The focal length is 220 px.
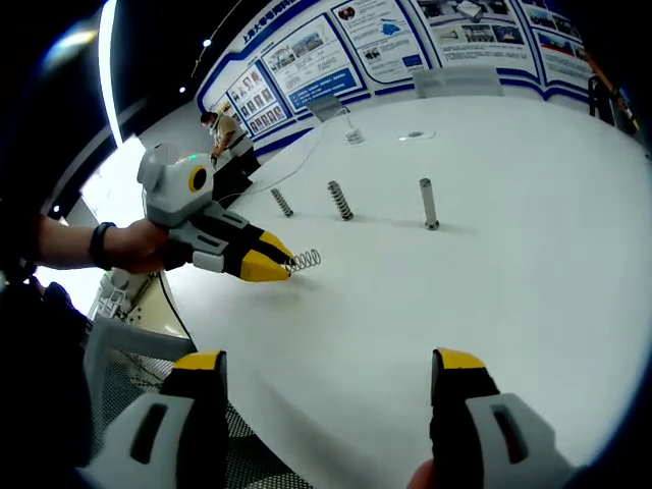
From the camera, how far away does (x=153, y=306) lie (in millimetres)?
2383

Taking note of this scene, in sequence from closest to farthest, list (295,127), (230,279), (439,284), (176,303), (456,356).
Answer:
1. (456,356)
2. (439,284)
3. (230,279)
4. (176,303)
5. (295,127)

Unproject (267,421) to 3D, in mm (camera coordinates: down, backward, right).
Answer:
(148, -139, -55)

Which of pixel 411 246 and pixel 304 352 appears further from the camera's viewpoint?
pixel 411 246

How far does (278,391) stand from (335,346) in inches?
2.68

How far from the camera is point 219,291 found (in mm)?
311

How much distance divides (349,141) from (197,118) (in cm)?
489.8

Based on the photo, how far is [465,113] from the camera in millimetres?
441

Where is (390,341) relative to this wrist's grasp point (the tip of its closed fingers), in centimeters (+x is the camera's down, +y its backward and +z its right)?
(0.9, -2.9, 4.4)

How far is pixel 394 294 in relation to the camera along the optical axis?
18.4 cm

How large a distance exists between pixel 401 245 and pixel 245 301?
210 millimetres

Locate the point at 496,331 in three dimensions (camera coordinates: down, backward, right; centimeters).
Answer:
(5.9, -11.7, 12.5)

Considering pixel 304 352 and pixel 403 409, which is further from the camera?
pixel 304 352

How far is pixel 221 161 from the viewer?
7.007 feet

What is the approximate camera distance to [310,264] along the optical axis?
0.219 meters

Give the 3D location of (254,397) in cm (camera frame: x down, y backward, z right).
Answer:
(13.9, -16.1, -7.3)

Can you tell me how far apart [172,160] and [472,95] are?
108.4 cm

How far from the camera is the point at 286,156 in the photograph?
78.3 centimetres

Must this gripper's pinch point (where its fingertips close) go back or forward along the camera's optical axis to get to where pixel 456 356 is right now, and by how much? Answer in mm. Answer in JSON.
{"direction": "back", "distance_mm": 42}

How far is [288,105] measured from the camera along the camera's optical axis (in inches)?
94.80

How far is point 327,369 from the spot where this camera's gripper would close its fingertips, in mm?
50

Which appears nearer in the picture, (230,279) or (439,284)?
(439,284)

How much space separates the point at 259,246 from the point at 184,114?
5.136 meters

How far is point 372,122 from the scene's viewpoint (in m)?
0.660

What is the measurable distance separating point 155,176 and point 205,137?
5.002 meters

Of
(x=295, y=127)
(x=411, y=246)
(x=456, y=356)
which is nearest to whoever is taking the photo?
(x=456, y=356)

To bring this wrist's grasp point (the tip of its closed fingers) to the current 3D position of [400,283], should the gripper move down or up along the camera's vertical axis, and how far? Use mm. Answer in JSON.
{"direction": "up", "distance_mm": 33}
